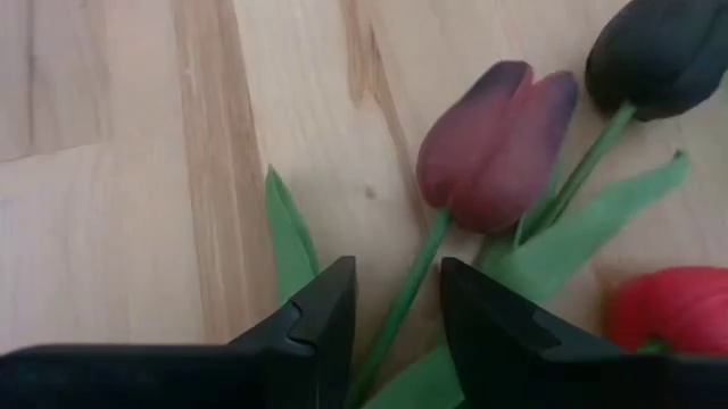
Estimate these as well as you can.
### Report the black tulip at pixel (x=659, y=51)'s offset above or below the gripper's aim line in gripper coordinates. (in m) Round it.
0.06 up

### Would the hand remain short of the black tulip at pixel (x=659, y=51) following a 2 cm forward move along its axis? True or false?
False.

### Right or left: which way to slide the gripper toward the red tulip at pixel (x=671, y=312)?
right

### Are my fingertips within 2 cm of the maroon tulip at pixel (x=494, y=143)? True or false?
False.

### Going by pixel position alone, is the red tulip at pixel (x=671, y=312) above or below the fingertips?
Below.

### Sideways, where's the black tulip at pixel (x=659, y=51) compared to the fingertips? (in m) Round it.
0.07 to the right

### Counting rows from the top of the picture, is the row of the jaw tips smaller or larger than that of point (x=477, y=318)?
Smaller.

